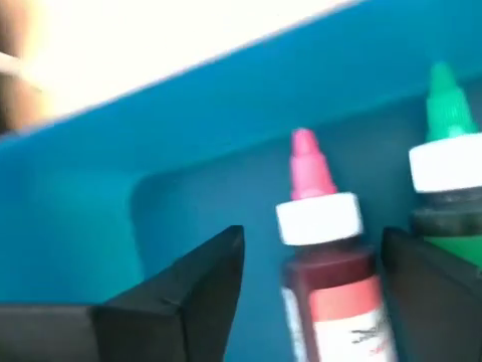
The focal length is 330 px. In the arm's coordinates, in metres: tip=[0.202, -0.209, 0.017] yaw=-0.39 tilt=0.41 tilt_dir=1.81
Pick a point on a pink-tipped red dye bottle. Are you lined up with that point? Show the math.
Pink-tipped red dye bottle: pixel (321, 251)
Where the gripper would land: (312, 241)
Gap right in the image ≈ 0.004 m
Gap up in the image ≈ -0.002 m
Image right, in the arm's axes = (cos(yaw), sin(yaw)) = (cos(-0.39), sin(-0.39)) = (0.925, -0.380)
Image up, in the arm's axes = (-sin(yaw), cos(yaw)) = (0.380, 0.925)
Move = gap right · image right + gap up · image up = 0.004 · (0.925, -0.380) + (-0.002) · (0.380, 0.925) = (0.003, -0.003) m
Target = tip + move = (0.202, -0.209) + (0.003, -0.003) = (0.205, -0.212) m
Length of the move = √(0.003² + (-0.003)²) = 0.004 m
Lined up (within 0.02 m)? 0.004 < 0.02, so yes
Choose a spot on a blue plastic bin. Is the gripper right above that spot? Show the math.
Blue plastic bin: pixel (189, 150)
Where the gripper would land: (312, 241)
Gap right in the image ≈ -0.054 m
Gap up in the image ≈ 0.033 m
Image right, in the arm's axes = (cos(yaw), sin(yaw)) = (cos(-0.39), sin(-0.39)) = (0.925, -0.380)
Image up, in the arm's axes = (-sin(yaw), cos(yaw)) = (0.380, 0.925)
Move = gap right · image right + gap up · image up = -0.054 · (0.925, -0.380) + 0.033 · (0.380, 0.925) = (-0.037, 0.051) m
Target = tip + move = (0.202, -0.209) + (-0.037, 0.051) = (0.165, -0.158) m
Length of the move = √((-0.037)² + 0.051²) = 0.063 m
Lined up (within 0.02 m)? 0.063 ≥ 0.02, so no
